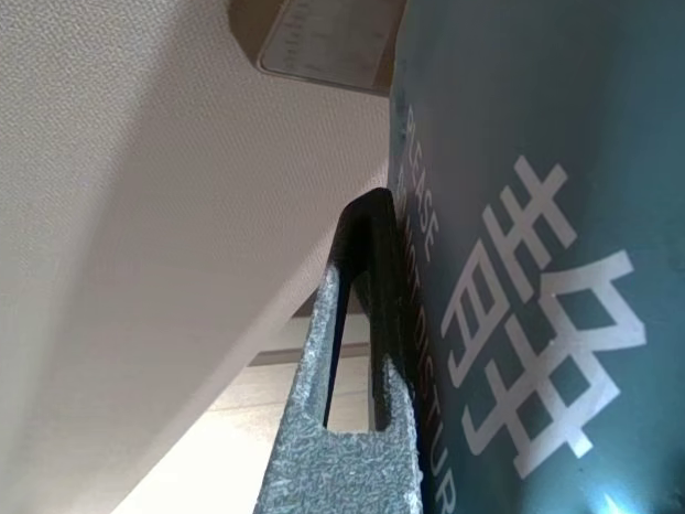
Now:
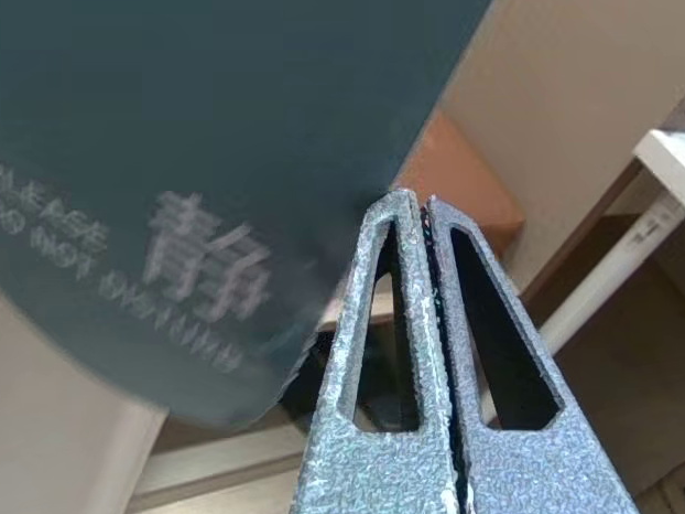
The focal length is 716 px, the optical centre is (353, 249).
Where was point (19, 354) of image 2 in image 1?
[216, 239]
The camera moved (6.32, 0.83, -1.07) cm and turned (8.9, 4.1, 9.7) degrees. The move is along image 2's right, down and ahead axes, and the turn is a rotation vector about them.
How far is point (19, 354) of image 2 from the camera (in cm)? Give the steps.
In image 1: (216, 239)
Lens distortion: small
Corrected for the turn = (216, 239) rotated by (-8.9, -4.1, -9.7) degrees = (170, 380)
Disparity in x = 170 - 19 = 151 px
Pixels from centre = 170 - 353 = -183 px
Depth = (focal length · move right - pixels from centre · move ahead) / disparity = (716 · 6.32 - (-183) · (-1.07)) / 151 = (4525.12 - 195.81) / 151 = 4329.31 / 151 = 28.7 cm
